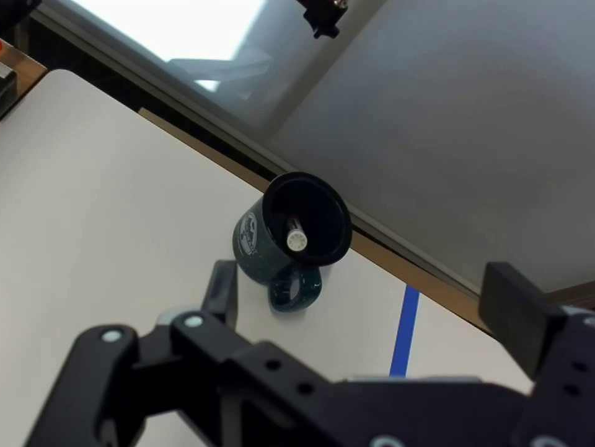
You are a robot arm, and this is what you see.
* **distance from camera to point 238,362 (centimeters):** 9.0
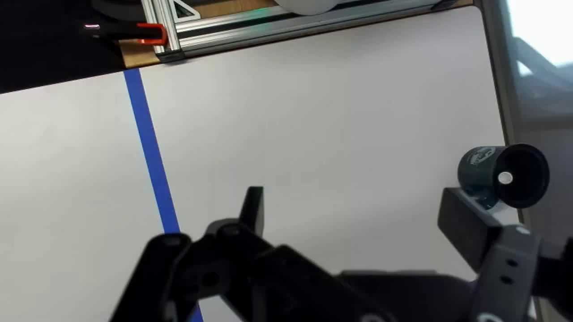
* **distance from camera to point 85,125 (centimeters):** 50.2
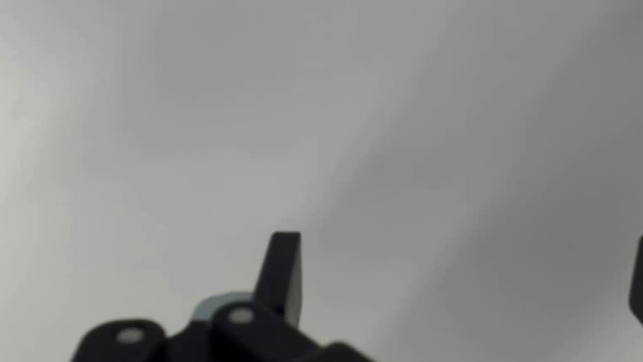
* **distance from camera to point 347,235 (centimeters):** 26.9
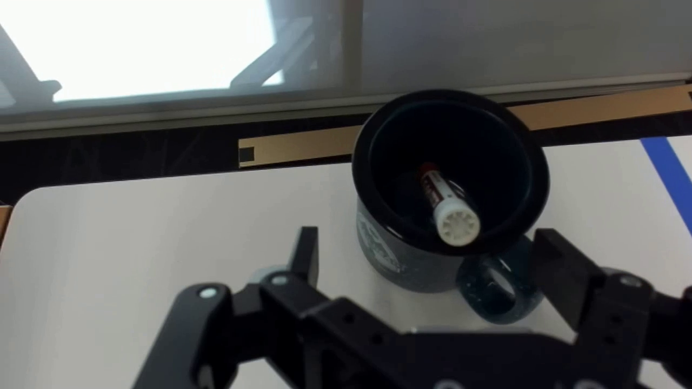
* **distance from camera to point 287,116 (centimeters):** 129.3
